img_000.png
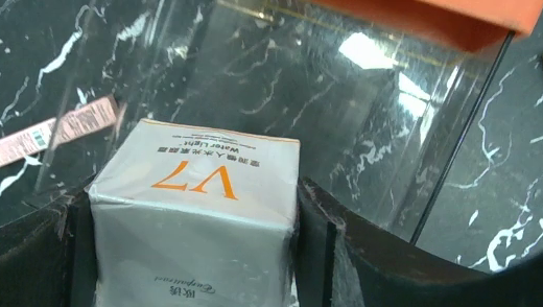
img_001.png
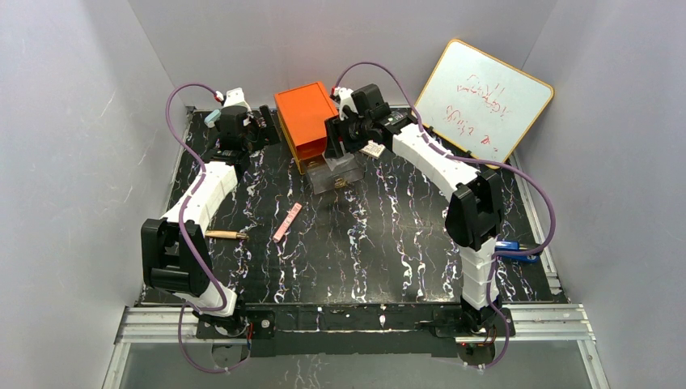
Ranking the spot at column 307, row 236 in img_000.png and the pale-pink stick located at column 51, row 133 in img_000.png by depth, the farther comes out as the pale-pink stick located at column 51, row 133 in img_000.png.
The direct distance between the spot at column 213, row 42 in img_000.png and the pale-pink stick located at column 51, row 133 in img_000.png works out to 15 cm.
